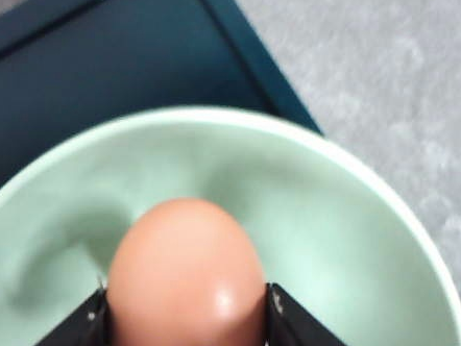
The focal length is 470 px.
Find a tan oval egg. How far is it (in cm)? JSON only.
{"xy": [186, 290], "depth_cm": 10.8}
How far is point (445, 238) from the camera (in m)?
0.186
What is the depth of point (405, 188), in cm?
18.7
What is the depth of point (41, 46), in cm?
17.7
